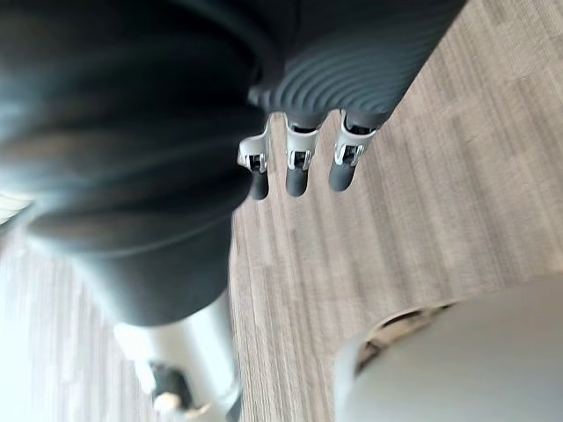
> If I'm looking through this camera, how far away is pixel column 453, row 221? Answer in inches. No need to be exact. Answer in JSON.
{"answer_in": 20}
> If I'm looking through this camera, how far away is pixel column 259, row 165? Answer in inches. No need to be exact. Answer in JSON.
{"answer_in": 6}
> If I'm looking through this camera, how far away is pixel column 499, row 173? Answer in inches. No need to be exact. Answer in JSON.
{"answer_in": 19}
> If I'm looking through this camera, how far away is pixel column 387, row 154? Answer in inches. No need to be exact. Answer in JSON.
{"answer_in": 23}
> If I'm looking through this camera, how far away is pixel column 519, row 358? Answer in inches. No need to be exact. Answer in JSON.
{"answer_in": 6}
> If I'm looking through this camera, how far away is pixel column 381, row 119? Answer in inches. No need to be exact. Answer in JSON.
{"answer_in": 4}
